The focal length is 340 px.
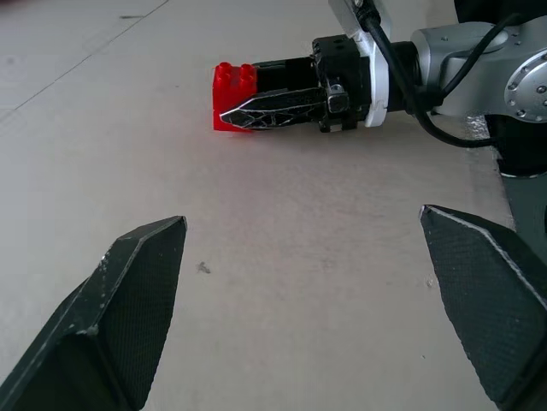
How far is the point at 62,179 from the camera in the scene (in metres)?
0.23

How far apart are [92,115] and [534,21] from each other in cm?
33.3

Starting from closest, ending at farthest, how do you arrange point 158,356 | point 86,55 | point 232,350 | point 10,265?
point 158,356 < point 232,350 < point 10,265 < point 86,55

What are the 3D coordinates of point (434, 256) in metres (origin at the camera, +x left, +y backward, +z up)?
(-0.046, -0.096, -0.014)

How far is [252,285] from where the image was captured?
18.3 centimetres

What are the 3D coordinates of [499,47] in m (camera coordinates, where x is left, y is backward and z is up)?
(-0.139, -0.205, 0.098)

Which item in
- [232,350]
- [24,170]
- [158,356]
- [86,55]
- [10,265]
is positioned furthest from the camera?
[86,55]

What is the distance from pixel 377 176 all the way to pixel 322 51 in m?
0.09

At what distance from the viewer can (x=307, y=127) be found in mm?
278

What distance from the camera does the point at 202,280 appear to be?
0.604 ft

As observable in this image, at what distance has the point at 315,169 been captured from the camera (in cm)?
24.5

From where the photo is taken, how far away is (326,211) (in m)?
0.22

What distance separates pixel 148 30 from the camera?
40.3 cm

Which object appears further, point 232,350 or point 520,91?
point 520,91

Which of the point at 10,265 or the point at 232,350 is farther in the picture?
the point at 10,265

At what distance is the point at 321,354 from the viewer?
15.8 cm

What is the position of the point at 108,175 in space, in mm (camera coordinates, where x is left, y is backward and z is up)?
(117, -238, 22)

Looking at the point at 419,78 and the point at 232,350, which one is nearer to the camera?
the point at 232,350

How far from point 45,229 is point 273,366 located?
0.531ft

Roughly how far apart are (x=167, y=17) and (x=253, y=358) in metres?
0.43

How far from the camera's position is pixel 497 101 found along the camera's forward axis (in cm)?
22.1

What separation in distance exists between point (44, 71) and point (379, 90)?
0.33 metres

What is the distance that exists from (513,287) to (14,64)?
0.45m
